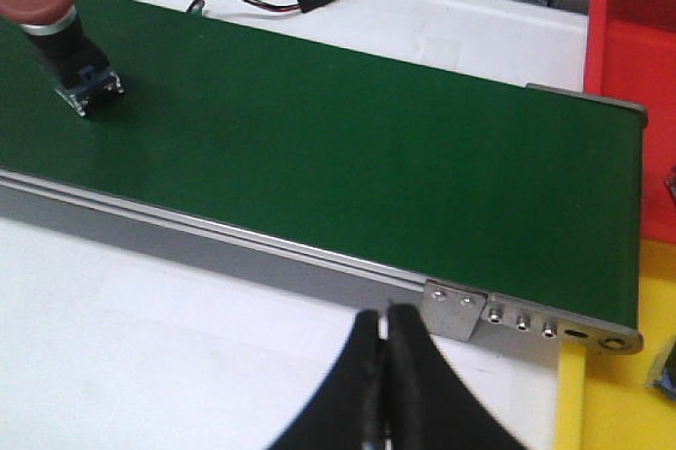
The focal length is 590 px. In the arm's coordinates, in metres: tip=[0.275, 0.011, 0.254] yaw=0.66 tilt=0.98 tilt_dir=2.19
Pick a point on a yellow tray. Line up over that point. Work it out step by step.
Yellow tray: at (634, 442)
Spot straight below the gripper: below the image
Offset right in the image ≈ 0.149 m
Offset up in the image ≈ 0.039 m
Image right, in the arm's axes = (cos(yaw), sin(yaw)) = (cos(0.66), sin(0.66)) = (0.790, 0.613)
Image up, in the arm's axes = (-sin(yaw), cos(yaw)) = (-0.613, 0.790)
Move = offset right × image right + offset up × image up = 0.149 × (0.790, 0.613) + 0.039 × (-0.613, 0.790) = (0.094, 0.122) m
New position = tip + move = (0.275, 0.011) + (0.094, 0.122) = (0.369, 0.133) m
Distance to move = √(0.094² + 0.122²) = 0.154 m
Lined up already (within 0.02 m)? 0.154 ≥ 0.02, so no
